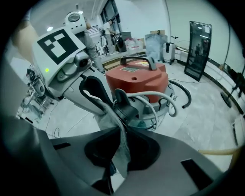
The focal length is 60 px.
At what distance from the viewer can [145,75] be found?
136mm

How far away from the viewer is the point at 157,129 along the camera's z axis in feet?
1.30

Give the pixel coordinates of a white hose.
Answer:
(154,93)

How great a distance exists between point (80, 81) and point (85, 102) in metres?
0.04

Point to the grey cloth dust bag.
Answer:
[120,149]

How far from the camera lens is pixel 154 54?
4.479ft

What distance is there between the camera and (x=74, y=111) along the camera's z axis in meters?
0.71

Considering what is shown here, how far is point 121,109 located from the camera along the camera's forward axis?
129 mm

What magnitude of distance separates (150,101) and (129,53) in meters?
2.47

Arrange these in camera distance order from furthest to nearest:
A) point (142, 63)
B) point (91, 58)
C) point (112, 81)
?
point (91, 58)
point (142, 63)
point (112, 81)

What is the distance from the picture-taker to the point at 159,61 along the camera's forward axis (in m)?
1.38

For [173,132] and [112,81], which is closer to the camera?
[112,81]

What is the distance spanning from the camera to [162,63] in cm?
126.9

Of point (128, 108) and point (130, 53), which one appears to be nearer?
point (128, 108)

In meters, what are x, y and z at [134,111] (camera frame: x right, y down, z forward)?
(0.025, 0.031, 0.132)

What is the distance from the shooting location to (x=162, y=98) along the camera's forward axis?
16.0 cm

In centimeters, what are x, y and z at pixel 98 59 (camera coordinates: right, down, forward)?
(-57.5, -90.1, 109.8)

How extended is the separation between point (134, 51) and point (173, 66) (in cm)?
149.7

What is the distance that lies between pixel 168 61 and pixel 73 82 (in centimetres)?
193.3
